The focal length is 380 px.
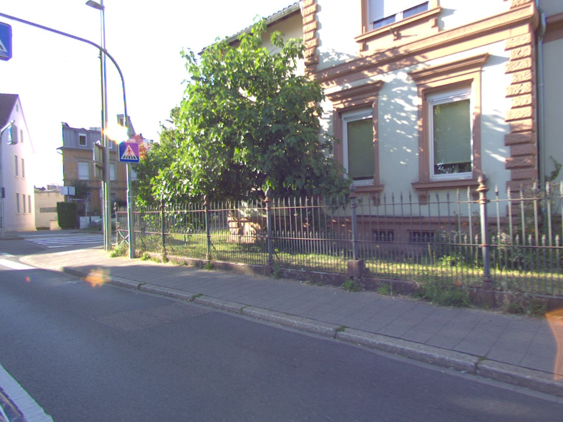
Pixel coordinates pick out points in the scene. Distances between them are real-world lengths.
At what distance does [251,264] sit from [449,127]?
544 cm

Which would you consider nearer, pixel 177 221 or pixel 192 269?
pixel 192 269

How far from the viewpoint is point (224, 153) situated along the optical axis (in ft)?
28.2

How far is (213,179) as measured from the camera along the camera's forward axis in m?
9.19

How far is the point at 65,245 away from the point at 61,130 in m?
25.1

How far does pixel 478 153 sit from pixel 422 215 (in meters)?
1.80

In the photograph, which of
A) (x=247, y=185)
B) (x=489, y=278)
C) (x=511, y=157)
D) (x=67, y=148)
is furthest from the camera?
(x=67, y=148)

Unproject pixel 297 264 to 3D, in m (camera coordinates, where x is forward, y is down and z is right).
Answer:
(7.72, 1.05, 0.33)

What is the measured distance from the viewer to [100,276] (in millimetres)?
9506

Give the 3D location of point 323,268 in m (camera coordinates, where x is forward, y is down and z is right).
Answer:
(7.59, 1.12, 0.85)

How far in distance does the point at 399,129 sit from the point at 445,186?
1.80 m

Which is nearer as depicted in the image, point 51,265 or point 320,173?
point 320,173

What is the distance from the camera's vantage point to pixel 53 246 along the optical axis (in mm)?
19141

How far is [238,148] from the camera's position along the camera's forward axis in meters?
8.31

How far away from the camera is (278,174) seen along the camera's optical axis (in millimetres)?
8458

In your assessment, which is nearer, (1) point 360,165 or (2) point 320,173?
(2) point 320,173

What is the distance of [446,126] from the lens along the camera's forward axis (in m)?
8.66

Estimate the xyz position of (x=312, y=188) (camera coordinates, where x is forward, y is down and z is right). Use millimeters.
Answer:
(8554, -497, 706)

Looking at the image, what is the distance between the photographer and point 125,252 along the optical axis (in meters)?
12.1

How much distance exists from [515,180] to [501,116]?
1.29 metres

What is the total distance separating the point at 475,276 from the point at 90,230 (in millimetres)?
30994

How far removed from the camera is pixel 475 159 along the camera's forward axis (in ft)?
26.6

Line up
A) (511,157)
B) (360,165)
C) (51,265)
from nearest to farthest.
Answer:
(511,157) → (360,165) → (51,265)
